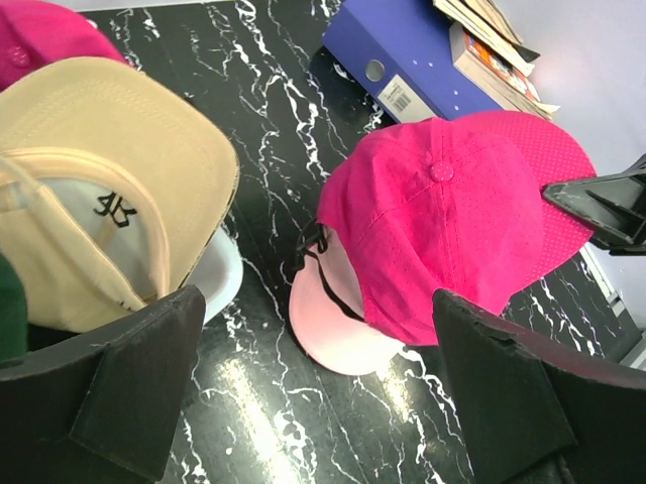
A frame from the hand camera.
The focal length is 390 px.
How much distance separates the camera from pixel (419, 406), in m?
0.468 m
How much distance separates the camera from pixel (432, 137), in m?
0.274 m
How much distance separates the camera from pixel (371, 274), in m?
0.285 m
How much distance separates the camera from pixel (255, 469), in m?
0.381 m
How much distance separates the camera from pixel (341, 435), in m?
0.423 m
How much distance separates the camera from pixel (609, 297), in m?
0.660 m
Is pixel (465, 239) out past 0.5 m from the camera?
No
